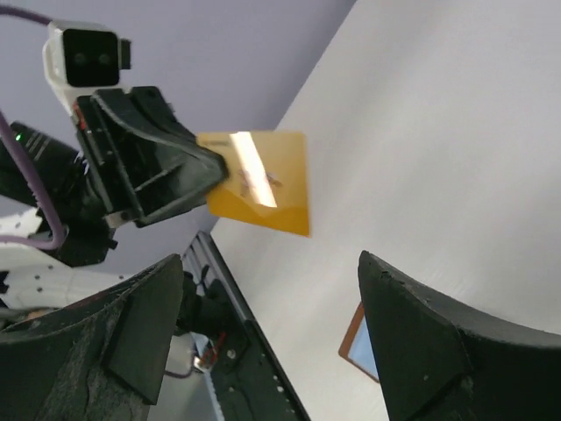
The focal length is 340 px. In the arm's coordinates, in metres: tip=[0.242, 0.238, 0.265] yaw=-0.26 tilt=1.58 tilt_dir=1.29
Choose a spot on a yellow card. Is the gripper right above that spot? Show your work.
Yellow card: pixel (264, 193)
Spot straight below the gripper: (503, 374)
Error right in the picture ≈ -0.010 m
Error up in the picture ≈ 0.049 m
Picture right, in the arm's axes = (cos(yaw), sin(yaw)) = (cos(-0.26), sin(-0.26)) = (0.966, -0.257)
Picture up, in the arm's axes = (-sin(yaw), cos(yaw)) = (0.257, 0.966)
Move = error right × picture right + error up × picture up = -0.010 × (0.966, -0.257) + 0.049 × (0.257, 0.966) = (0.003, 0.050) m
Goal = tip + move = (0.242, 0.238) + (0.003, 0.050) = (0.245, 0.288) m
Distance to move = √(0.003² + 0.050²) = 0.050 m
Lined up (within 0.02 m)? 0.050 ≥ 0.02, so no
